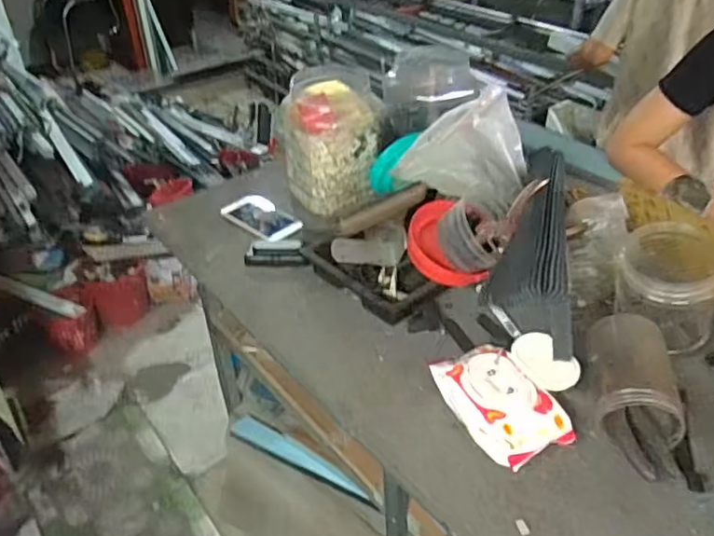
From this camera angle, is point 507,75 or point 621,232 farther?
point 507,75

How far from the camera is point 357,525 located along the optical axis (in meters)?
1.111

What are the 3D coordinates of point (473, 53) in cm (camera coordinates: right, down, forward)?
(51.8, -95.0, 262.1)

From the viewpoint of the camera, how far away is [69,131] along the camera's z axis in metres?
2.274

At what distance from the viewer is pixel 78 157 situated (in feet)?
7.038

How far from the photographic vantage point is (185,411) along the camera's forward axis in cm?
202.3

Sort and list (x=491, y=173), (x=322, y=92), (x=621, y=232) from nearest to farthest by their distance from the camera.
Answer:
(x=621, y=232), (x=491, y=173), (x=322, y=92)

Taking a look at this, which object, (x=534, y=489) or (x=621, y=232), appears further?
(x=621, y=232)

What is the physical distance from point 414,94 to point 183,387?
1.434 metres

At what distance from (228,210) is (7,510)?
1.106 meters

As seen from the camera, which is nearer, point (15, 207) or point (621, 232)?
point (621, 232)

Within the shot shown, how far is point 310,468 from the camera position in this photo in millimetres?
1206

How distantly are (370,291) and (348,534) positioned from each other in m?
0.553

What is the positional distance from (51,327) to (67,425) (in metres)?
0.390

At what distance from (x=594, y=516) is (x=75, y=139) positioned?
88.25 inches

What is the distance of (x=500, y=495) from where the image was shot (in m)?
0.642

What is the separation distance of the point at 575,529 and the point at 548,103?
79.37 inches

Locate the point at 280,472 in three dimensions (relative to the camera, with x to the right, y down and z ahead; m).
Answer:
(-0.167, 0.441, 1.289)

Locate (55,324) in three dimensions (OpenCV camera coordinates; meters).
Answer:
(-1.111, 0.209, 2.171)

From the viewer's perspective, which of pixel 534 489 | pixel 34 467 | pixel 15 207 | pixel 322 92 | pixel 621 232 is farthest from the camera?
pixel 15 207

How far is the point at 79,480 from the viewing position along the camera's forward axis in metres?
1.859

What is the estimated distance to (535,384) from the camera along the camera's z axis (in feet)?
2.296

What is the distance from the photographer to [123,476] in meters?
1.867
